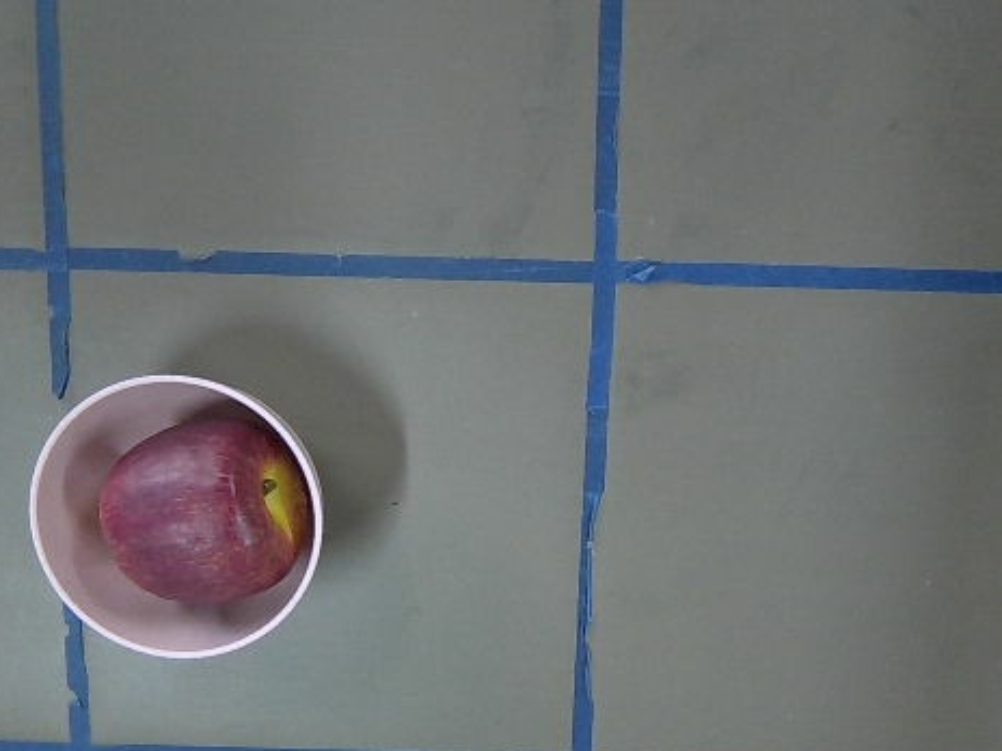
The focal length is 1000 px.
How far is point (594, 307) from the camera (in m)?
0.45
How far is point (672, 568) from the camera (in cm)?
46.9
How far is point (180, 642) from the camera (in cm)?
42.9
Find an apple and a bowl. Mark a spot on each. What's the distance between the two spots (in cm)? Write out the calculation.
Apple: pixel (206, 501), depth ≈ 40.6 cm
Bowl: pixel (134, 408), depth ≈ 43.5 cm
Gap in the image plane ≈ 5.6 cm
Depth gap = 43.5 − 40.6 = 2.9 cm
Total distance = √(gap in the image plane² + depth gap²) = √(5.6² + 2.9²) = 6.3 cm
